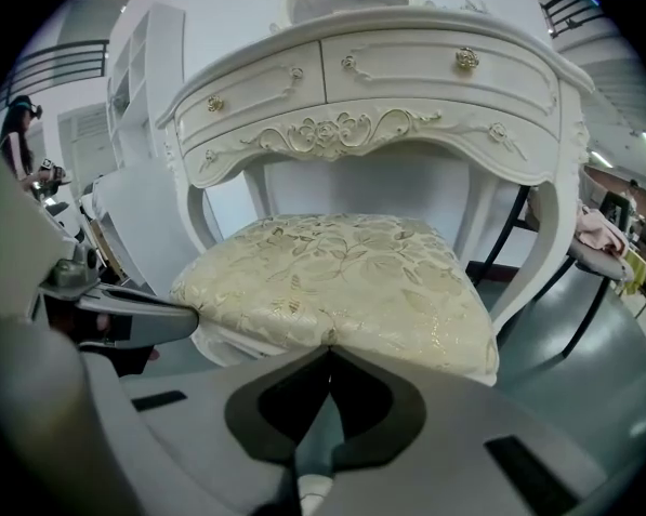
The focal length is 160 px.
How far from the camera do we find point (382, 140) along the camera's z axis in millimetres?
200

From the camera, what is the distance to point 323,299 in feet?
0.394

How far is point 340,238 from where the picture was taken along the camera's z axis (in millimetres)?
171

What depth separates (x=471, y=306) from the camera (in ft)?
0.341

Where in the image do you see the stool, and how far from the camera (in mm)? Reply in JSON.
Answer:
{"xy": [338, 281], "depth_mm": 129}

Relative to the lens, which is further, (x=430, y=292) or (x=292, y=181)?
(x=292, y=181)

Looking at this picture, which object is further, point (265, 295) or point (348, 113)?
point (348, 113)

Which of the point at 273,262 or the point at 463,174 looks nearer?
the point at 273,262

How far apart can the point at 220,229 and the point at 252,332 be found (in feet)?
3.898

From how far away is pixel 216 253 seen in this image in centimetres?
18.6

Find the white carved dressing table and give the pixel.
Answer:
(380,93)

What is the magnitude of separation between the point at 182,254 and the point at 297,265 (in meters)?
1.068

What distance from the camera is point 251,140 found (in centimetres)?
25.0

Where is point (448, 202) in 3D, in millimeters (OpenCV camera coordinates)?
(513, -232, 554)

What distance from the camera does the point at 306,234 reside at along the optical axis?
191 mm

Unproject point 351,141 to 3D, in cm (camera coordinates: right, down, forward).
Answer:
(4.1, -17.6, 21.5)

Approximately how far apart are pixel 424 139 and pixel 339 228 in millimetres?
185

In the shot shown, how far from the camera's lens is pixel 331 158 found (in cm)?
24.4

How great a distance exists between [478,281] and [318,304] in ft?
2.799
